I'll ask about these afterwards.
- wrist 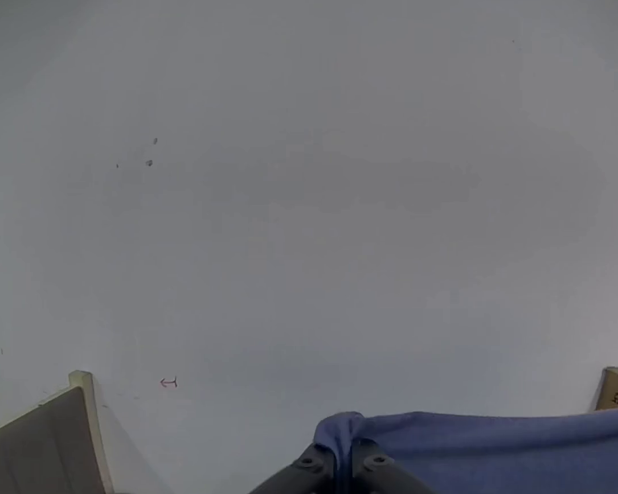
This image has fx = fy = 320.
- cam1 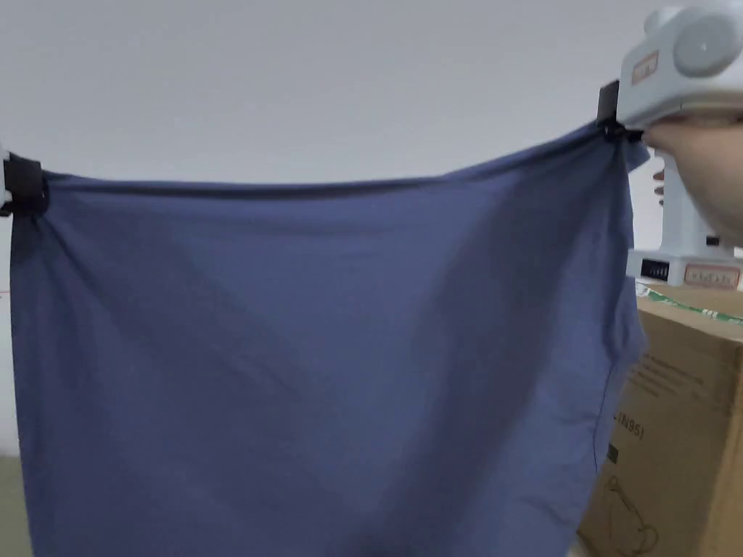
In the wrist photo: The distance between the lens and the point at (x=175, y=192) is 0.753 metres.
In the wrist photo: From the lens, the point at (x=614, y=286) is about 0.677 metres away.
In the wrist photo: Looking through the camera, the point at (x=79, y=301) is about 0.751 metres away.
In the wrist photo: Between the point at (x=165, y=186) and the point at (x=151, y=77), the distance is 0.347 metres.
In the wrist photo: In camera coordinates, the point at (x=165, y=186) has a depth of 0.755 metres.
